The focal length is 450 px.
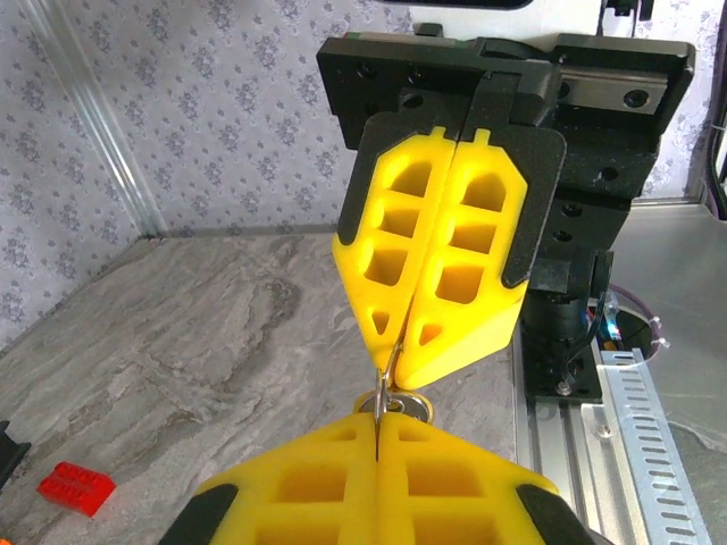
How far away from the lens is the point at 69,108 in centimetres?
79.1

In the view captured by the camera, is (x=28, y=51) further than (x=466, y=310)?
Yes

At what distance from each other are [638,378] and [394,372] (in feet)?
1.391

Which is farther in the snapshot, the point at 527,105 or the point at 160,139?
the point at 160,139

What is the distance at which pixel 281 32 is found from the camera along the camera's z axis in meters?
0.688

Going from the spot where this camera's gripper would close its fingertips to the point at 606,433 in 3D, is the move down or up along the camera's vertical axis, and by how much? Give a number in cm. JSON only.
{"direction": "down", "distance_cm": 10.7}

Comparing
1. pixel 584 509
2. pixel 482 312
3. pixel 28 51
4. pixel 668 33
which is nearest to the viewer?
pixel 482 312

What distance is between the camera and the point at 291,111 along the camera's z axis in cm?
75.9

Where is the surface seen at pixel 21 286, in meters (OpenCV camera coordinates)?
(-0.557, 0.021, 0.705)

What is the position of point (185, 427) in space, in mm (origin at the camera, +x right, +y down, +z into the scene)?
(-198, 166, 478)

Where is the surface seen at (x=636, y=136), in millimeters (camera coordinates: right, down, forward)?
(79, -40, 130)

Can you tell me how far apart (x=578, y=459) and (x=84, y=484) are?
0.452m

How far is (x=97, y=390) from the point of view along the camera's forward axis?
1.803 feet

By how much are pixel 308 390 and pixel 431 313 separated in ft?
1.353

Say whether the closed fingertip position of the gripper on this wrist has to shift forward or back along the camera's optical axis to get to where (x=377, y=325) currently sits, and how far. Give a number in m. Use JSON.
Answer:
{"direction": "forward", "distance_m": 0.020}

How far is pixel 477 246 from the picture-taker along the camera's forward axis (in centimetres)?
11.4

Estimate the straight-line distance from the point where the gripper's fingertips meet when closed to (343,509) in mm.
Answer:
34

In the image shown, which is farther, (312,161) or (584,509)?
(312,161)

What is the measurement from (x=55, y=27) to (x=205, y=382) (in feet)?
2.186

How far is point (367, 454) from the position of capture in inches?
2.86

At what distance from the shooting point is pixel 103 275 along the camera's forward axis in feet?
2.616

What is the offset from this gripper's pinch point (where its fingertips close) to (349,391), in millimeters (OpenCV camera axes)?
(-23, 92, 390)

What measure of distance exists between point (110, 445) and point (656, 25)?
2.727ft

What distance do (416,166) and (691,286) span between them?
55.5 centimetres

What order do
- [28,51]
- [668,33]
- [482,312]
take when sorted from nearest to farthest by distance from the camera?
[482,312], [668,33], [28,51]

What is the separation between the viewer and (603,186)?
139mm

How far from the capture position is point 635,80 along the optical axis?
11.6cm
